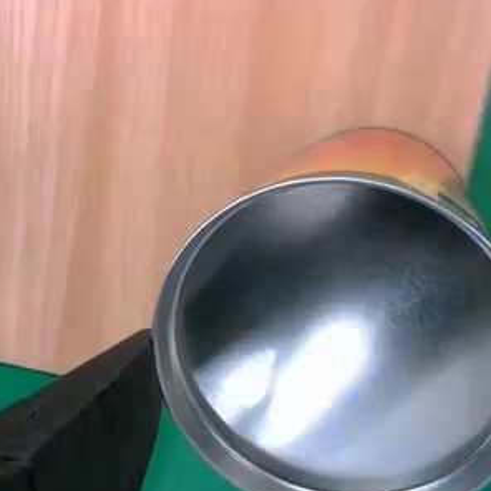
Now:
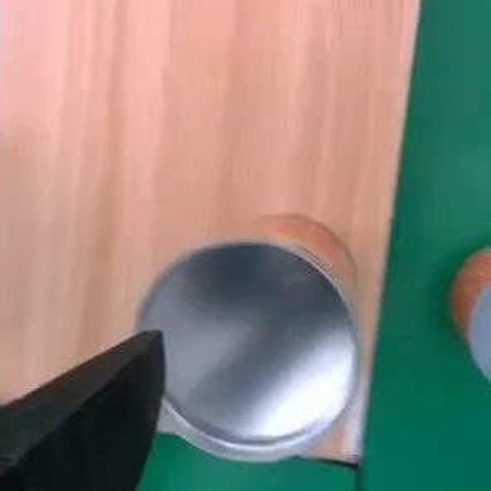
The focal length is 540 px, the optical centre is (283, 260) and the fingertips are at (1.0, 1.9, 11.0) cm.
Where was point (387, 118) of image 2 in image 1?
[483, 8]
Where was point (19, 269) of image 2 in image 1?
out of view
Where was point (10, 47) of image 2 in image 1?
out of view
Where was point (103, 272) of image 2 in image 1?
[97, 201]
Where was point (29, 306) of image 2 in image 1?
[4, 242]
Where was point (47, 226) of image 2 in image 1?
[19, 141]
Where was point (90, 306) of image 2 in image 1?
[81, 245]
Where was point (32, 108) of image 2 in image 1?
out of view
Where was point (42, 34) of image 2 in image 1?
out of view
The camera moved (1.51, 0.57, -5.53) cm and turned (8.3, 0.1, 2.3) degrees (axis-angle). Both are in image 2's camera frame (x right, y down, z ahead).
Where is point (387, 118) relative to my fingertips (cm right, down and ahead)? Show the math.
In image 1: (483, 8)
Lens distortion: small
Without the rotation = (483, 8) rotated by (-8.3, -0.1, -2.3) degrees = (463, 91)
Disparity in x = 463 - 387 = 76 px
Pixels from centre = 463 - 283 = 180 px
Depth = (focal length * move right - pixels from centre * move ahead) / disparity = (540 * 1.51 - 180 * (-5.53)) / 76 = (815.4 - (-995.4)) / 76 = 1810.8 / 76 = 23.8 cm
Right of the camera = (x - centre x) * depth / focal length = (387 - 283) * 23.8 / 540 = 4.6 cm
Down from the camera = (y - centre y) * depth / focal length = (118 - 260) * 23.8 / 540 = -6.3 cm
Offset = (right, down, depth) - fingertips = (4.6, -6.3, 23.8) - (1.0, 1.9, 11.0) = (3.6, -8.2, 12.8) cm
Between the fingers? no
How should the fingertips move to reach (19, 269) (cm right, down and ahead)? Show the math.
In image 1: out of view, so can't triangulate
Depth by eye ~ 26.7 cm
Right of the camera ~ -13.2 cm
Down from the camera ~ 0.5 cm
Offset = (right, down, depth) - fingertips = (-13.2, 0.5, 26.7) - (1.0, 1.9, 11.0) = (-14.2, -1.4, 15.7) cm
Between the fingers? no
